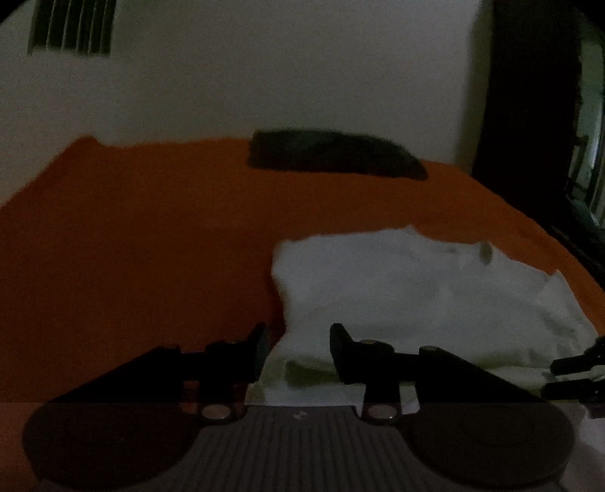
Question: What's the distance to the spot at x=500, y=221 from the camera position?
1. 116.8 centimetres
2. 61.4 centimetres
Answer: 2.

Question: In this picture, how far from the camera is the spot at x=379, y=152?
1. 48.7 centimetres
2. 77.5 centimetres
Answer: 2.

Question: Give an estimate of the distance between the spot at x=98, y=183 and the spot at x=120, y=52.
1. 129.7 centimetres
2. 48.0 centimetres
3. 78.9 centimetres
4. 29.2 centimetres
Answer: 3.

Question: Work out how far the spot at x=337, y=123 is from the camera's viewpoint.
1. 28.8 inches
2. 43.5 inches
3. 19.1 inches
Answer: 2.

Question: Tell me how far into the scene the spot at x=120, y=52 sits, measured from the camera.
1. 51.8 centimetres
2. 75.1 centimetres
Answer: 2.

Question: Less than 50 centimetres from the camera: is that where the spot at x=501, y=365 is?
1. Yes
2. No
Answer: 1.

